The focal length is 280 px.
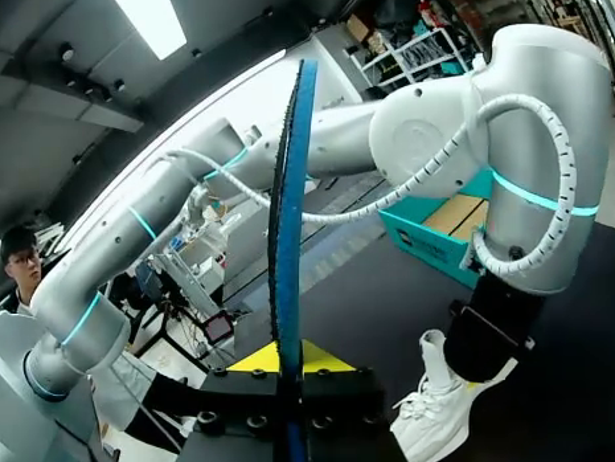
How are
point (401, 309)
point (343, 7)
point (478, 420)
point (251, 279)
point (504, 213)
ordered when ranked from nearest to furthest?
1. point (504, 213)
2. point (478, 420)
3. point (401, 309)
4. point (251, 279)
5. point (343, 7)

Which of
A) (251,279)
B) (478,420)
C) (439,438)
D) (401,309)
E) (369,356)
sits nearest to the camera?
(439,438)

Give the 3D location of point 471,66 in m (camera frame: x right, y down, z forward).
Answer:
(1.942, -1.927, 2.424)

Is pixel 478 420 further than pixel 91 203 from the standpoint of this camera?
No

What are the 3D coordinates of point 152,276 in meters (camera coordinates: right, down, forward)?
(-1.374, 0.395, 2.180)

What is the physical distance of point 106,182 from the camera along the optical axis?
406.6 cm

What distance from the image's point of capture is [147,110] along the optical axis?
3.971 m

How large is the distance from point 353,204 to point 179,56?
13.355ft

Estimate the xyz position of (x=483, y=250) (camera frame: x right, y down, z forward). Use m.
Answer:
(0.146, 0.015, 0.197)

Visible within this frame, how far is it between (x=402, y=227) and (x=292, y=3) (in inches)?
213.94

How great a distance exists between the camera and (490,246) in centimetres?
19.5

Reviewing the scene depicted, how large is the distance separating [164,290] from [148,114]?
3418 mm

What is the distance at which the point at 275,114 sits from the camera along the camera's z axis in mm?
4582

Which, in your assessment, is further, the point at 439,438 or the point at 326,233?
the point at 326,233

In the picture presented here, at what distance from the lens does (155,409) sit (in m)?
0.955

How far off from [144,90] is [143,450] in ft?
16.504

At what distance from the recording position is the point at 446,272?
61.1 centimetres

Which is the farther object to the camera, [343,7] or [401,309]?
[343,7]

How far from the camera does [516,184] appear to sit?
0.154 meters

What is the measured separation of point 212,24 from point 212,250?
11.840 feet

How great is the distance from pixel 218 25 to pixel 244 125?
185.5cm

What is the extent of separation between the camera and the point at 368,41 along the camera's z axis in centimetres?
402.2

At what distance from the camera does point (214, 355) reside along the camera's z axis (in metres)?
1.880
